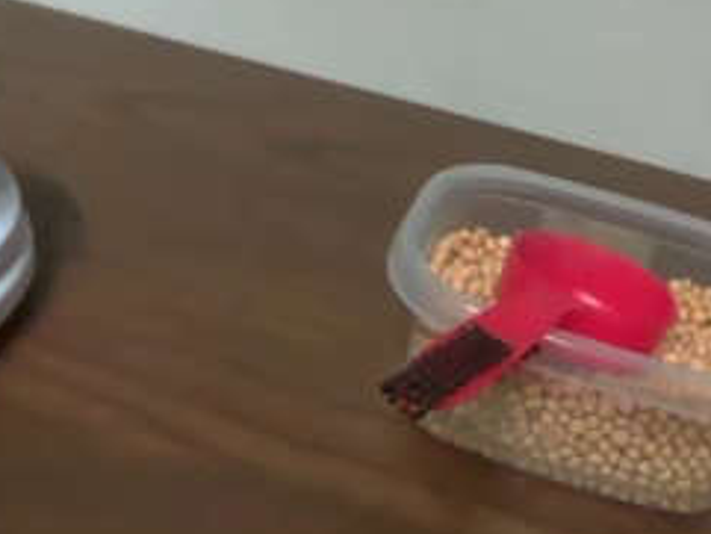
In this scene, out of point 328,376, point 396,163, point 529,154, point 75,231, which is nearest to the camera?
point 328,376

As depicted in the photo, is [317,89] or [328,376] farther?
[317,89]

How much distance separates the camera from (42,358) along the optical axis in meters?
0.36

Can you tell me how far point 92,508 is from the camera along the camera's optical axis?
12.17 inches

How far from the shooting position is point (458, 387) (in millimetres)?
268

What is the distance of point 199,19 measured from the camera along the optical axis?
2.047ft

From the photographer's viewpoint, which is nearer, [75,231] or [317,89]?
[75,231]

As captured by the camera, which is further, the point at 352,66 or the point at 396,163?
the point at 352,66

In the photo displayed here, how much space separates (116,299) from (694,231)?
0.785 ft

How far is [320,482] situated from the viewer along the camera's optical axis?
0.33m

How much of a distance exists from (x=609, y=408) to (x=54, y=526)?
181 millimetres

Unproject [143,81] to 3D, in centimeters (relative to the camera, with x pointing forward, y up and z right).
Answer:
(57.5, 11.2, -12.6)

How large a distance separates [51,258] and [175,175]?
3.76 inches

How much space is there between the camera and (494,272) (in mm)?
368

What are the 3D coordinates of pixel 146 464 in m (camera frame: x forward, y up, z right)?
(0.328, -0.066, -0.070)

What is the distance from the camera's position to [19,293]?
36.7cm

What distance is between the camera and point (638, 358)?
0.30m

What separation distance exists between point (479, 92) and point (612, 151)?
0.09m

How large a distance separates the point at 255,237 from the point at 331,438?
0.13 meters

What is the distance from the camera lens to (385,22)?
596 millimetres

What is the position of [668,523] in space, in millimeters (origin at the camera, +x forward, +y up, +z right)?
(346, -93, 114)

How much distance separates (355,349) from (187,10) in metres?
0.32

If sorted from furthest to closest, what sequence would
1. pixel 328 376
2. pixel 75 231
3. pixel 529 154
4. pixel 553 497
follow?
pixel 529 154
pixel 75 231
pixel 328 376
pixel 553 497
